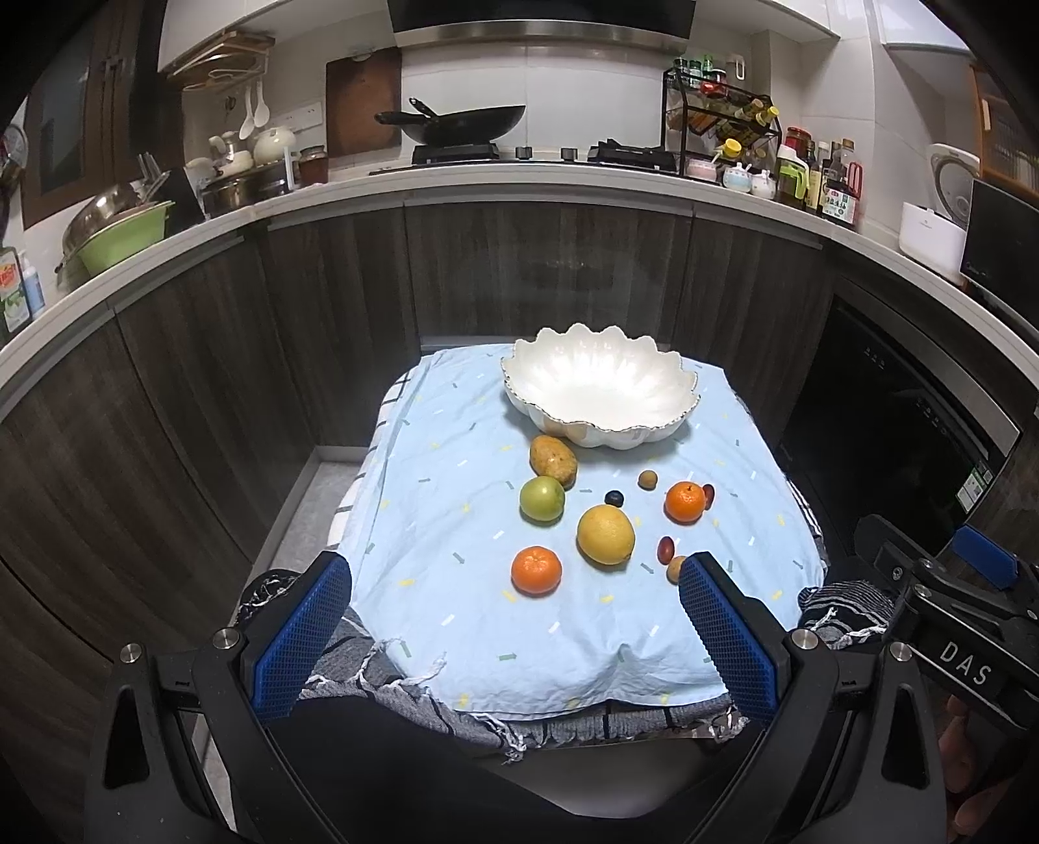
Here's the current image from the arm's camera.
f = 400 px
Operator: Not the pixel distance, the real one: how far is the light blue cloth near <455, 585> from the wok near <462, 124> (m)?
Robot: The light blue cloth near <455, 585> and the wok near <462, 124> sit about 0.940 metres from each other.
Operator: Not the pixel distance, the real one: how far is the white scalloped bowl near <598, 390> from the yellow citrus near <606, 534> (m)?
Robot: The white scalloped bowl near <598, 390> and the yellow citrus near <606, 534> sit about 0.307 metres from each other.
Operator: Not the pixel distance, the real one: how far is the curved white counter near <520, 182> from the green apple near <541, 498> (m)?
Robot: The curved white counter near <520, 182> and the green apple near <541, 498> sit about 0.579 metres from each other.
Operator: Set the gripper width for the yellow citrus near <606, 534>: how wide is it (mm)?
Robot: Edge to edge, the yellow citrus near <606, 534> spans 56 millimetres.
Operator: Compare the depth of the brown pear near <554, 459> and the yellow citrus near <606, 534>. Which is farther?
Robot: In terms of distance to the camera, between the brown pear near <554, 459> and the yellow citrus near <606, 534> the larger belongs to the brown pear.
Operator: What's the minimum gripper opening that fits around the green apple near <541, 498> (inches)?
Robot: The true width of the green apple near <541, 498> is 1.9 inches.
